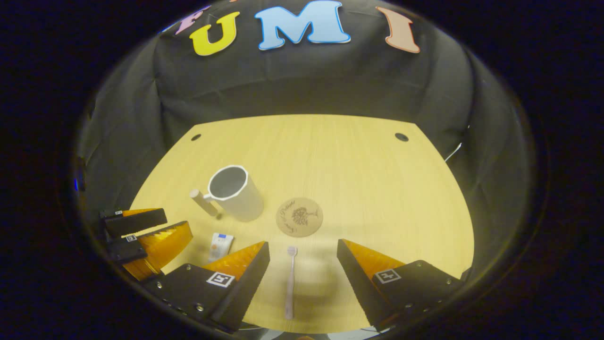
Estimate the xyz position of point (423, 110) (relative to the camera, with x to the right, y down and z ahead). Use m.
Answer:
(0.530, -0.314, 0.447)

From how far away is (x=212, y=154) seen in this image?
0.467 meters

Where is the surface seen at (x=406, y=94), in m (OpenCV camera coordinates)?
(0.417, -0.362, 0.422)

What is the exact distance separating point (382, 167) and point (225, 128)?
655mm

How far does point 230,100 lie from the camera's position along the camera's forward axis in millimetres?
533

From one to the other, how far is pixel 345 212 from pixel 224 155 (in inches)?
16.48

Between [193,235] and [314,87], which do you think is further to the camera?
[314,87]

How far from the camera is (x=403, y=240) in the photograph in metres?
0.224

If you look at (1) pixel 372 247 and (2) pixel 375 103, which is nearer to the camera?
(1) pixel 372 247

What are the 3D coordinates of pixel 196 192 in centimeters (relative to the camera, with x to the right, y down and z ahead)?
(-18.9, 3.8, 21.7)

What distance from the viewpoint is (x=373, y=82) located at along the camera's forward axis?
0.420 metres

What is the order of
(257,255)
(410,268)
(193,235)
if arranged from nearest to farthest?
(410,268) < (257,255) < (193,235)

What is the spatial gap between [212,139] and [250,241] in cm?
51.8

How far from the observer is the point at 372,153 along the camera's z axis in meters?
0.414

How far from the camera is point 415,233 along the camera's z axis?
22.7 centimetres

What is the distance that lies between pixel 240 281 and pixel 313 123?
589 millimetres

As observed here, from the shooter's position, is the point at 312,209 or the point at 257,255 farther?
the point at 312,209

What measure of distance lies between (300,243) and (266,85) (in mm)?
590

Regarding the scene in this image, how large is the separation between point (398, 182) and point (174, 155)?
856mm

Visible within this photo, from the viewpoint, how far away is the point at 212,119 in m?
0.620

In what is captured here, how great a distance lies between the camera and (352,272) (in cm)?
9.6

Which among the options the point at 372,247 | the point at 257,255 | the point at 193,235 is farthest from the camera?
the point at 193,235

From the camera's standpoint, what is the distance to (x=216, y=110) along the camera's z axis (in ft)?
1.899
